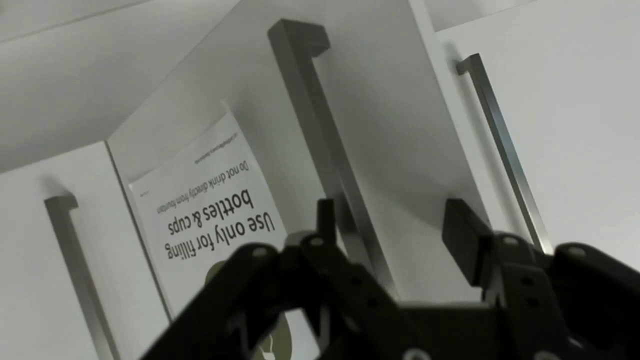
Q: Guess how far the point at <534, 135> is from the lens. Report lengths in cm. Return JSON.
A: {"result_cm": 43}
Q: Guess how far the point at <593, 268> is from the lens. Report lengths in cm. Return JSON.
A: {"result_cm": 11}
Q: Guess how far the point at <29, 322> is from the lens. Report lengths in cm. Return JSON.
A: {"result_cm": 35}
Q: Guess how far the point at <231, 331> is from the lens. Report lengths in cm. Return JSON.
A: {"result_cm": 9}
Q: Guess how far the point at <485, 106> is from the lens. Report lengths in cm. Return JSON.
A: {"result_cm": 40}
